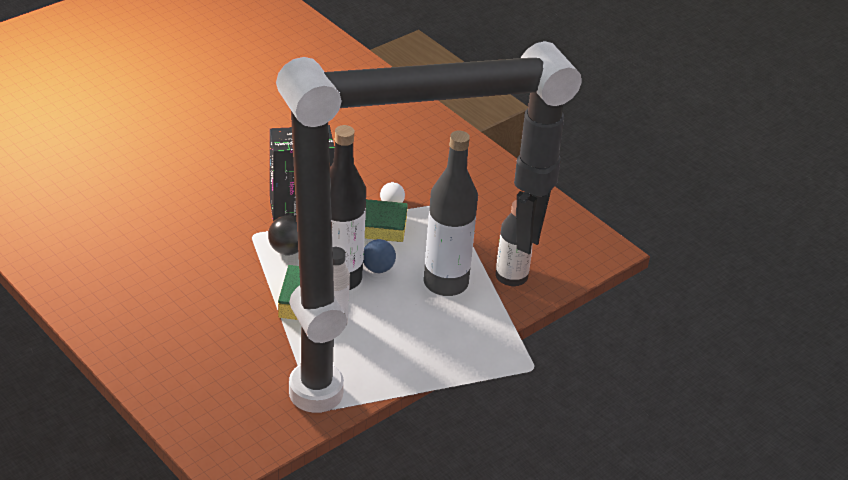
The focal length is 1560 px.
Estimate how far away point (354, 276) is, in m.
2.554
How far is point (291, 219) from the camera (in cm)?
259.2
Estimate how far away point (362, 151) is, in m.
2.853
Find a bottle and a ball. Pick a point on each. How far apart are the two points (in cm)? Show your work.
Bottle: pixel (509, 257), depth ≈ 256.1 cm
Ball: pixel (379, 256), depth ≈ 256.5 cm
Difference in the image plane ≈ 21.4 cm
Depth difference = 256.5 - 256.1 = 0.4 cm
Straight-line distance = √(difference in the image plane² + depth difference²) = √(21.4² + 0.4²) = 21.4 cm
